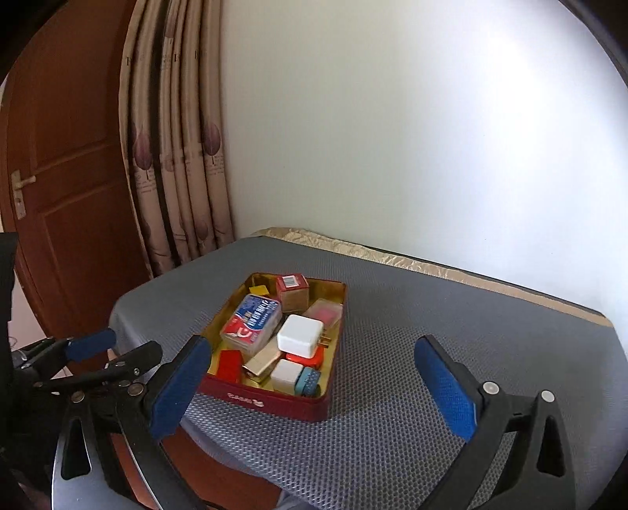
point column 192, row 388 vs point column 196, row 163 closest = point column 192, row 388
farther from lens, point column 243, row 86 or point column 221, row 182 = point column 221, row 182
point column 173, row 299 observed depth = 40.8 centimeters
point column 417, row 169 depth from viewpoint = 51.6 centimeters
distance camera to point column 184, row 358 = 7.8 centimeters
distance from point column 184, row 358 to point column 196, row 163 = 90.1 centimeters
